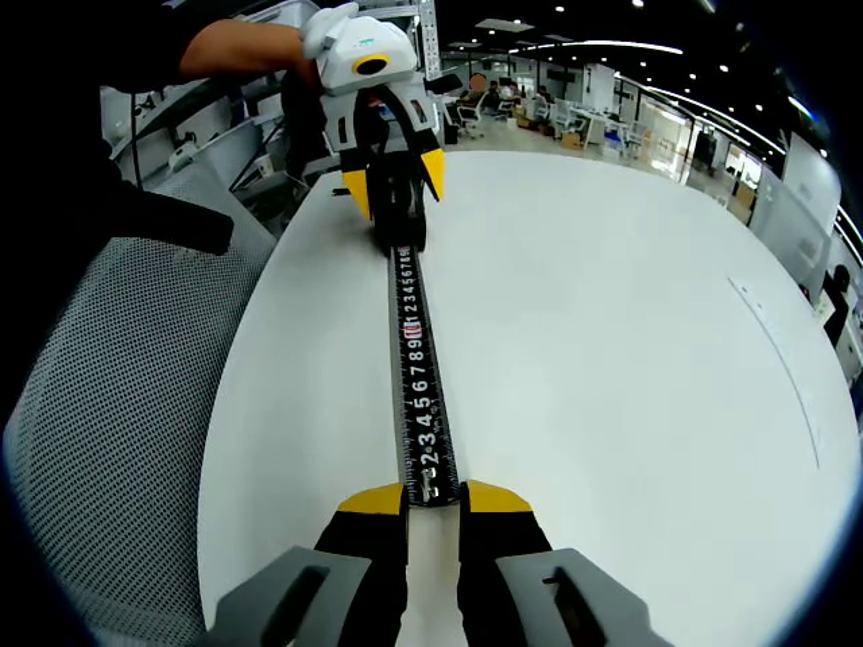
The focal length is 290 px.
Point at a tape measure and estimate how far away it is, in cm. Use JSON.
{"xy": [421, 411], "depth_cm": 14.2}
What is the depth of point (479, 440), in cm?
14.4
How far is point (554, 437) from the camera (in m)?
0.141
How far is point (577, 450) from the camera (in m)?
0.135
